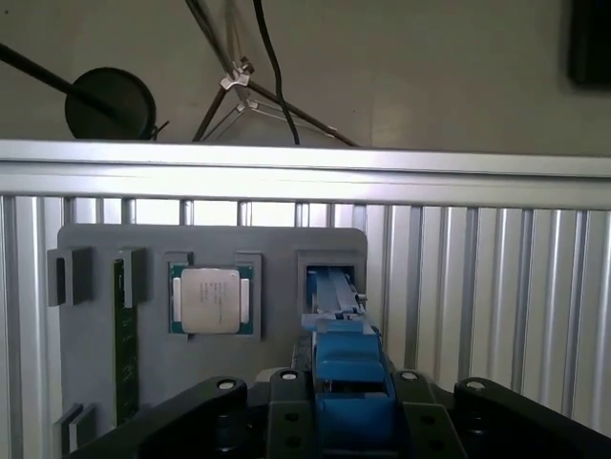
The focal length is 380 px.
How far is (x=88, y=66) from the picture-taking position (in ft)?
3.411

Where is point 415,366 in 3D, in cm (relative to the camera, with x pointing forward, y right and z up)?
(26.5, 7.8, -9.3)

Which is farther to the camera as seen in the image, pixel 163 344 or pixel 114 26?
pixel 114 26

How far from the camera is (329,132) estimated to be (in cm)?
104.6

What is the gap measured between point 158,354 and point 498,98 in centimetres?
118.6

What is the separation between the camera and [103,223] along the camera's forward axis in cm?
25.6

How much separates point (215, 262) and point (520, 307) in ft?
0.716

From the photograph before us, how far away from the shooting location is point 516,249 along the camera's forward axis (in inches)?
10.58

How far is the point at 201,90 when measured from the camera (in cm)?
105.4

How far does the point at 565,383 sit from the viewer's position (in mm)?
271

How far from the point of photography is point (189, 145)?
0.258 meters

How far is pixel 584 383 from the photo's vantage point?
0.890ft

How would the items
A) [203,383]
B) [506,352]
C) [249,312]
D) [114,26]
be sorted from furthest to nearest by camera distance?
[114,26], [506,352], [249,312], [203,383]

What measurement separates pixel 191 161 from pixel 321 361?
0.186 meters

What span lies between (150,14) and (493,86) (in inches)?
39.53

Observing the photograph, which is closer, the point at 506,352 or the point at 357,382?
the point at 357,382

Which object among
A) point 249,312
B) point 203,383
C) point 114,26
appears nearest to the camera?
point 203,383

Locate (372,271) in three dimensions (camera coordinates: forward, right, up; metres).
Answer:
(0.264, 0.047, -0.025)

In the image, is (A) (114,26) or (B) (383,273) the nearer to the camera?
(B) (383,273)

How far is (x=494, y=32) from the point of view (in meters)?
1.104

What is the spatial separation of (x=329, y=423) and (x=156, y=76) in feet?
3.759

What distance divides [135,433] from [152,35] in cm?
119.9

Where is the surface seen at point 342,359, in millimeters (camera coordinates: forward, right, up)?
(117, 12, -38)
